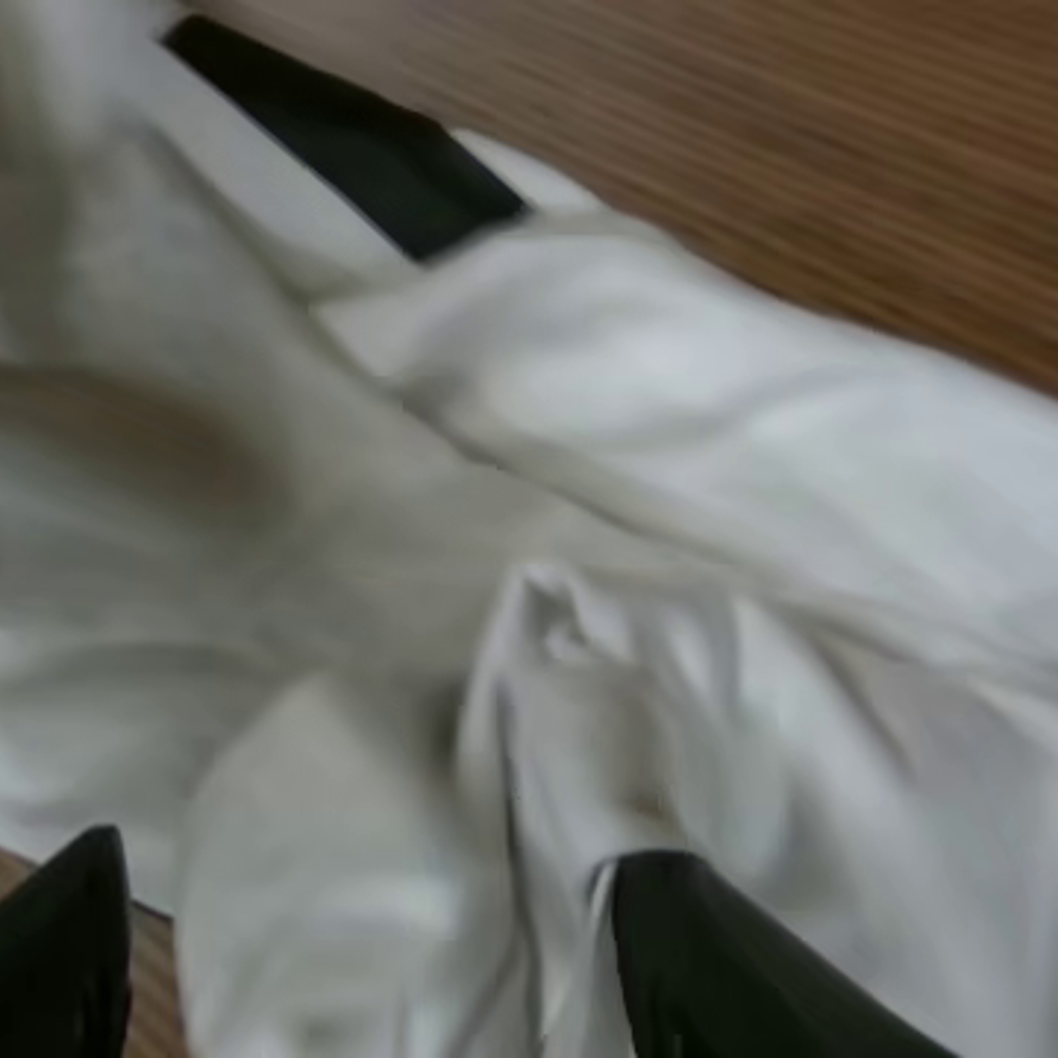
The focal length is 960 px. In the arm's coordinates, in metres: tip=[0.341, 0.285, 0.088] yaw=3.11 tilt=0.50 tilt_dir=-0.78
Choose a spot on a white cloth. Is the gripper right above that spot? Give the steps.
White cloth: pixel (471, 574)
Going straight down, the gripper lands at: (549, 698)
Gap right in the image ≈ -0.019 m
Gap up in the image ≈ 0.017 m
Image right, in the arm's axes = (cos(yaw), sin(yaw)) = (cos(3.11), sin(3.11)) = (-1.000, 0.032)
Image up, in the arm's axes = (-sin(yaw), cos(yaw)) = (-0.032, -1.000)
Move = gap right × image right + gap up × image up = -0.019 × (-1.000, 0.032) + 0.017 × (-0.032, -1.000) = (0.018, -0.018) m
Target = tip + move = (0.341, 0.285) + (0.018, -0.018) = (0.359, 0.267) m
Length of the move = √(0.018² + (-0.018)²) = 0.025 m
Lined up (within 0.02 m)? 0.025 ≥ 0.02, so no
